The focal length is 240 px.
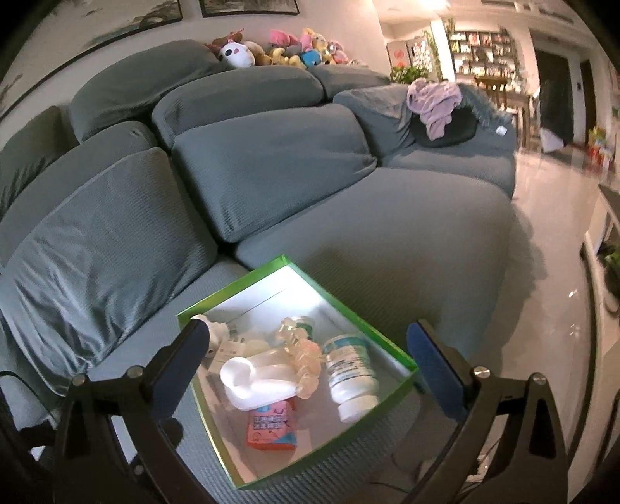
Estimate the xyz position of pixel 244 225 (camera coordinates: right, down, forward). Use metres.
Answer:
(-0.170, -0.079, 0.599)

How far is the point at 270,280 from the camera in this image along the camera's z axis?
394 millimetres

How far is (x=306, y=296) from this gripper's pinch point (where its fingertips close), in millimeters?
266

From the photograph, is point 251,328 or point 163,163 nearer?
point 251,328

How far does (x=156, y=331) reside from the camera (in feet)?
1.37

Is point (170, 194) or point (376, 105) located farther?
point (376, 105)

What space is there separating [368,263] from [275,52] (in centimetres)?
105.9

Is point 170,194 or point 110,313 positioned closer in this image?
point 110,313

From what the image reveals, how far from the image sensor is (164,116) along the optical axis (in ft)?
1.64

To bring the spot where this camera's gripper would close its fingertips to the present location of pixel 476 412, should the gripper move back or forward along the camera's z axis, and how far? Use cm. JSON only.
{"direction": "back", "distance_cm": 8.4}

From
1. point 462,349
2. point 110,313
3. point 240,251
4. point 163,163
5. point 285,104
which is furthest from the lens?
point 285,104

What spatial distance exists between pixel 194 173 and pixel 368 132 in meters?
0.73

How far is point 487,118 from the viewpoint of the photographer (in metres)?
0.73

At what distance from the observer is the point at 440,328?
294 millimetres

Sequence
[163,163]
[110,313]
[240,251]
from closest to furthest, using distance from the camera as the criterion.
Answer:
[110,313] < [163,163] < [240,251]

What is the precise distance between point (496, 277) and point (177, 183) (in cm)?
69.3

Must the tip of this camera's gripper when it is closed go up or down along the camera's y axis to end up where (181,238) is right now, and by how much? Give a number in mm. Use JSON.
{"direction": "up", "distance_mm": 76}

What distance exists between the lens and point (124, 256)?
366 mm

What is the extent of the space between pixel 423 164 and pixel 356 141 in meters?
0.29

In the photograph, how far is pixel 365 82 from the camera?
0.95m

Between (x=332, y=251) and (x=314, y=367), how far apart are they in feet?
0.96

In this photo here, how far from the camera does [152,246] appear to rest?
406mm

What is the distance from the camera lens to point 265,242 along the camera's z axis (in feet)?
1.94

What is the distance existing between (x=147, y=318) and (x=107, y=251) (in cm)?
17.9

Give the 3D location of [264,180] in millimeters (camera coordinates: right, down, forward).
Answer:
(-122, -202, 606)

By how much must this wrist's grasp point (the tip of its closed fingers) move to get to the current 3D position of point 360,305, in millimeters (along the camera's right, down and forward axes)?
(78, 41, 240)

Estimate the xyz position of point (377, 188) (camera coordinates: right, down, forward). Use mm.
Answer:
(204, -207, 692)
